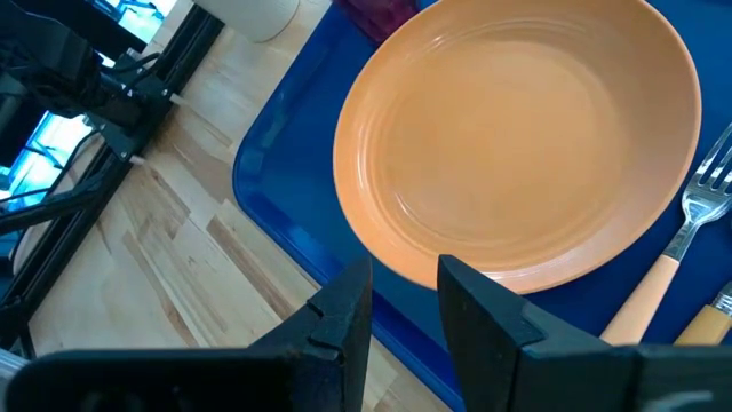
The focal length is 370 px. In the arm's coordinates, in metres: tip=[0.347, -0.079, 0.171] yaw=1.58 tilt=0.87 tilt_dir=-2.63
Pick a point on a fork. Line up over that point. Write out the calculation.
Fork: pixel (686, 212)
Where the gripper would land: (517, 316)
Error right in the image: about 0.107 m
Error up in the image: about 0.056 m
Image right, in the arm's axes = (cos(yaw), sin(yaw)) = (cos(1.58), sin(1.58)) = (-0.009, 1.000)
Image up, in the arm's axes = (-sin(yaw), cos(yaw)) = (-1.000, -0.009)
Move = error right * image right + error up * image up = 0.107 * (-0.009, 1.000) + 0.056 * (-1.000, -0.009) = (-0.057, 0.106) m
New position = tip + move = (0.347, -0.079) + (-0.057, 0.106) = (0.290, 0.027) m
Length of the move = sqrt((-0.057)^2 + 0.106^2) = 0.120 m
Lined up to begin with (within 0.02 m)? 0.120 >= 0.02, so no
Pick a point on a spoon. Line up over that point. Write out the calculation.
Spoon: pixel (703, 326)
Where the gripper would land: (517, 316)
Error right in the image: about 0.097 m
Error up in the image: about -0.010 m
Image right, in the arm's axes = (cos(yaw), sin(yaw)) = (cos(1.58), sin(1.58)) = (-0.009, 1.000)
Image up, in the arm's axes = (-sin(yaw), cos(yaw)) = (-1.000, -0.009)
Move = error right * image right + error up * image up = 0.097 * (-0.009, 1.000) + (-0.010) * (-1.000, -0.009) = (0.009, 0.097) m
New position = tip + move = (0.347, -0.079) + (0.009, 0.097) = (0.356, 0.018) m
Length of the move = sqrt(0.009^2 + 0.097^2) = 0.097 m
Lined up to begin with (within 0.02 m)? 0.097 >= 0.02, so no
